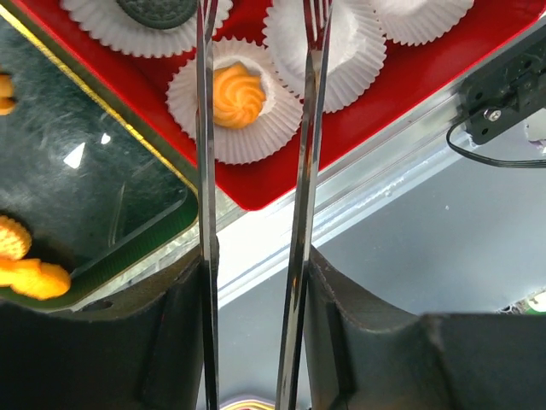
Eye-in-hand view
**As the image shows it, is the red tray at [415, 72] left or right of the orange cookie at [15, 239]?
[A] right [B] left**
[A]

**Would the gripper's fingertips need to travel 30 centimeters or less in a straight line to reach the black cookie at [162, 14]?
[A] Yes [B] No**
[A]

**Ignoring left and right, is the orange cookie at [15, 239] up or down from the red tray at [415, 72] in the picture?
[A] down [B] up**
[A]

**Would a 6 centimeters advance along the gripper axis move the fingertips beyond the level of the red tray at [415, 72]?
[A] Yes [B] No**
[B]

